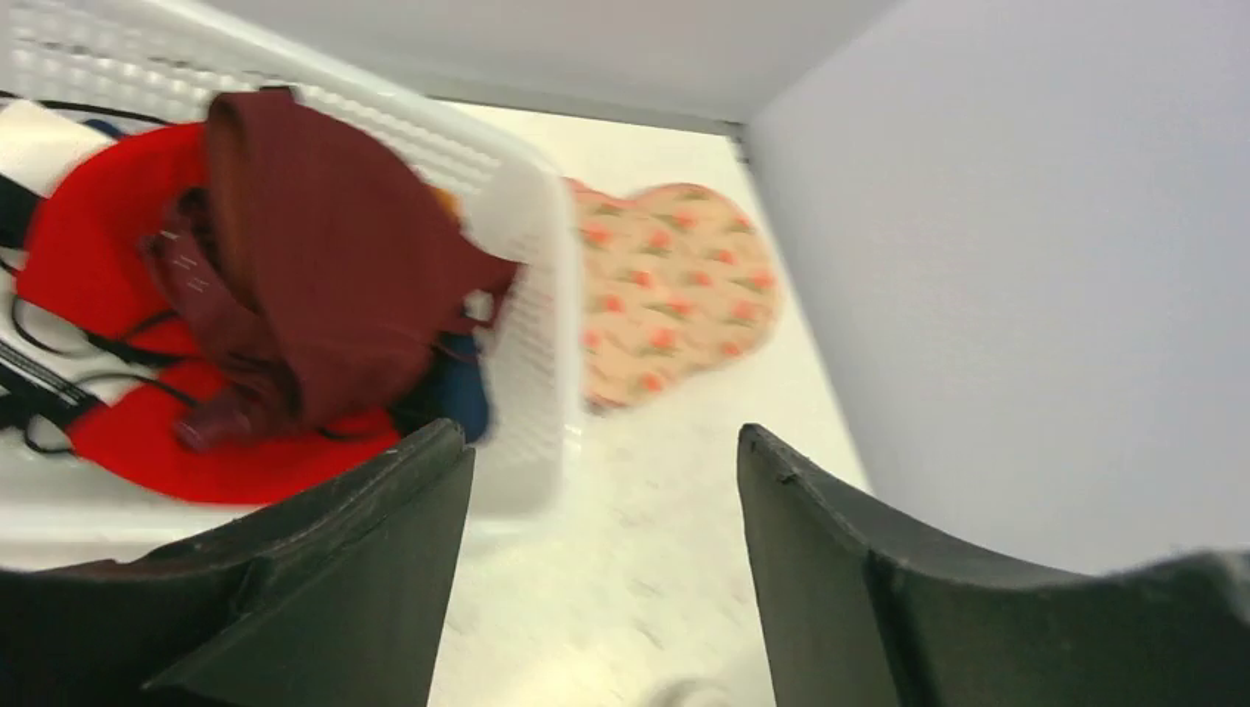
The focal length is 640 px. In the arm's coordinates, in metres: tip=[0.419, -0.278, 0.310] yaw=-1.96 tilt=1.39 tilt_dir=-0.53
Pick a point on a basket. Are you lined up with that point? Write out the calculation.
Basket: pixel (127, 55)
Going straight down, the gripper lands at: (293, 569)
Error right in the image ≈ -0.151 m
Error up in the image ≈ 0.231 m
Image right, in the arm's axes = (cos(yaw), sin(yaw)) = (cos(-1.96), sin(-1.96)) = (-0.379, -0.925)
Image up, in the arm's axes = (-sin(yaw), cos(yaw)) = (0.925, -0.379)
Move = error right * image right + error up * image up = -0.151 * (-0.379, -0.925) + 0.231 * (0.925, -0.379) = (0.271, 0.052) m
Goal = tip + move = (0.419, -0.278) + (0.271, 0.052) = (0.690, -0.226) m
Length of the move = sqrt(0.271^2 + 0.052^2) = 0.276 m
Lined up (within 0.02 m)? 0.276 >= 0.02, so no
